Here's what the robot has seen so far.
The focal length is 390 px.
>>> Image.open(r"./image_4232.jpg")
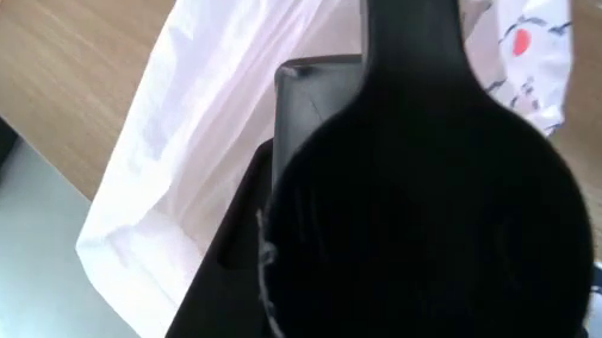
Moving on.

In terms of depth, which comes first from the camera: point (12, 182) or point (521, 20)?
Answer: point (521, 20)
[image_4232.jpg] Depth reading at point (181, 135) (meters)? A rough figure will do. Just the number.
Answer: 0.24
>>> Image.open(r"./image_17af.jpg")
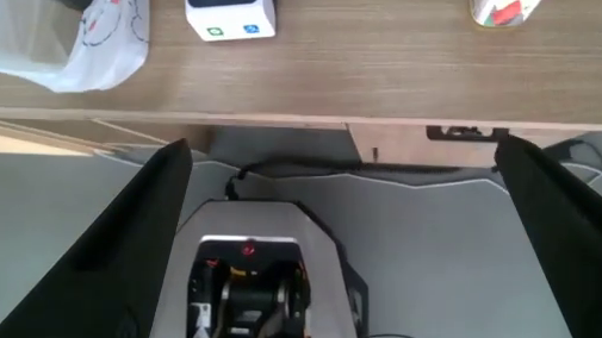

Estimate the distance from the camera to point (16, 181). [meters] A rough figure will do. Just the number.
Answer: 1.43
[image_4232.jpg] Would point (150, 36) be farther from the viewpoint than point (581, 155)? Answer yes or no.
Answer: Yes.
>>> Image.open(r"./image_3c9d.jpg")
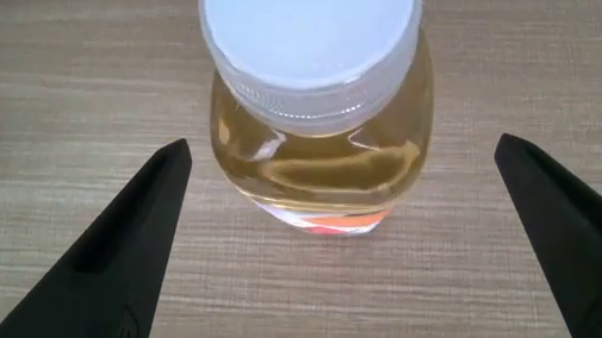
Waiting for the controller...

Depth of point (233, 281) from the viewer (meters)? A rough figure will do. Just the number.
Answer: 0.23
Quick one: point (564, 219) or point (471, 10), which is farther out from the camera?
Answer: point (471, 10)
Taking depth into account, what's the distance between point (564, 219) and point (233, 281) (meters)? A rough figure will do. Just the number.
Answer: 0.18
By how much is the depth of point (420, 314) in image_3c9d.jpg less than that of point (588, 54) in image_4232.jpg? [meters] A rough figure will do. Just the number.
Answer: 0.07
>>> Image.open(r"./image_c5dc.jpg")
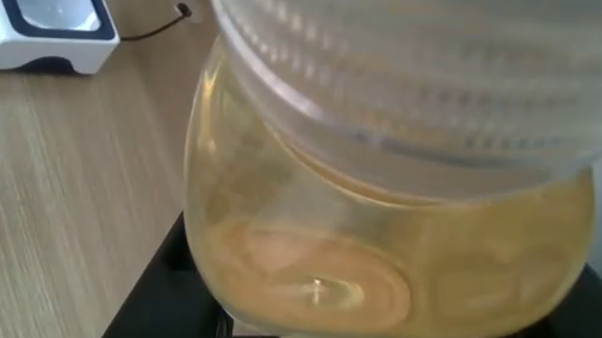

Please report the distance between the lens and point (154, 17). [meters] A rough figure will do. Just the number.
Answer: 0.57
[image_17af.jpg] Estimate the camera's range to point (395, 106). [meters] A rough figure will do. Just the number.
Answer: 0.44
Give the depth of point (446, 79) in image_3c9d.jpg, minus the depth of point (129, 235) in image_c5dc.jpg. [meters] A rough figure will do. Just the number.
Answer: -0.16
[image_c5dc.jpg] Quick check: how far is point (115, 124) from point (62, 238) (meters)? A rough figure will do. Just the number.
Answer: 0.15
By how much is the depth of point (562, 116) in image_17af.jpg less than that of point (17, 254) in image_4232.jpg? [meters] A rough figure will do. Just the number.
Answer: 0.95
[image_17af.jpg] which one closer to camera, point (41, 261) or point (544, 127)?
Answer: point (544, 127)
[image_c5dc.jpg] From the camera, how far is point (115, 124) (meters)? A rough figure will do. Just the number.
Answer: 0.45
